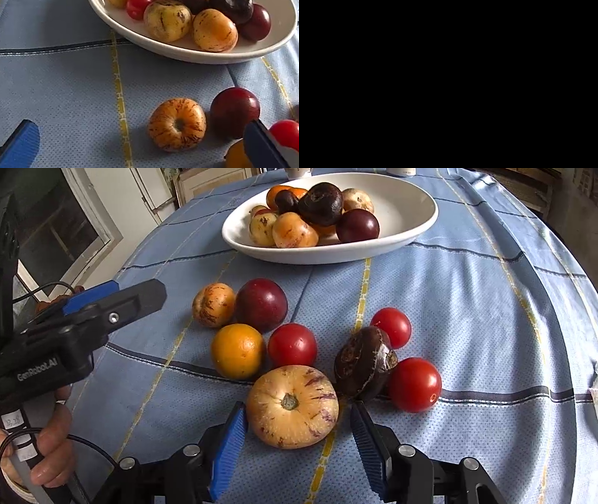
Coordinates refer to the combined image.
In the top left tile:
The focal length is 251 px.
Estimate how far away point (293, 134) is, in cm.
15.4
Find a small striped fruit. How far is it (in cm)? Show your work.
Position in the image: (177, 124)
Edges: (147, 128), (206, 120)
Size in the image = sqrt((206 - 147)^2 + (128 - 120)^2) = 60 px
Physical size ≈ 4.1 cm
Depth = focal length * physical size / size in the image = 251 * 4.1 / 60 = 17.2 cm
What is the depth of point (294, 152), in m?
0.08
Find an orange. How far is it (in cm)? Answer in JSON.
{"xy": [240, 165], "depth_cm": 14.2}
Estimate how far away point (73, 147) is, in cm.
17.4
